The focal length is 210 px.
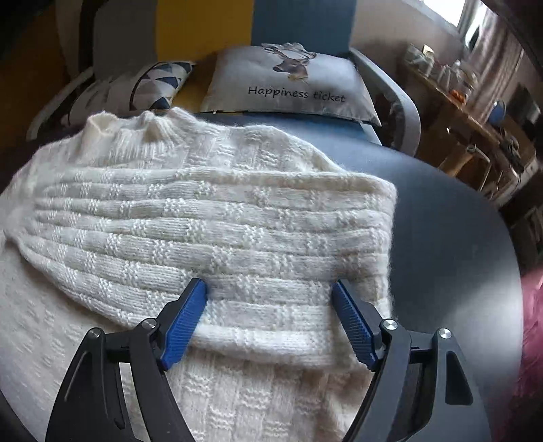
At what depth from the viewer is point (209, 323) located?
0.104m

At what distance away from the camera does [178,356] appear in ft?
0.229

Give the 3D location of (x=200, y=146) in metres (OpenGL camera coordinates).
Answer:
(-0.057, 0.070, -0.162)

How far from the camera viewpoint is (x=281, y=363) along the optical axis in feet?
0.314

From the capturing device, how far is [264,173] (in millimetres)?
146

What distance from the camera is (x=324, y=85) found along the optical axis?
19.03 inches

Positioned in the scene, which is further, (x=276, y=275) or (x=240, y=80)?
(x=240, y=80)

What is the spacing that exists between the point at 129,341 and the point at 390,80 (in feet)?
2.335

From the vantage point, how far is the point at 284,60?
477mm

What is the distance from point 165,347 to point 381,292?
11.5 centimetres

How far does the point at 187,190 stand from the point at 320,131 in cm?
17.7

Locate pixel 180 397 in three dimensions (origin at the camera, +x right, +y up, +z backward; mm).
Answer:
(-50, -96, -82)

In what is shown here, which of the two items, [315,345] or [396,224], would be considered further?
[396,224]

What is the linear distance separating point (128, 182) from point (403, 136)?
1.698 ft

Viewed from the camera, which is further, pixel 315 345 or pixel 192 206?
pixel 192 206

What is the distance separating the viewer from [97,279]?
0.102 m

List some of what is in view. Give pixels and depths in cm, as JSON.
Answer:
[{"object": "table", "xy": [441, 237], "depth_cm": 16.8}]

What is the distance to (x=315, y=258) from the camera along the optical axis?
120 mm
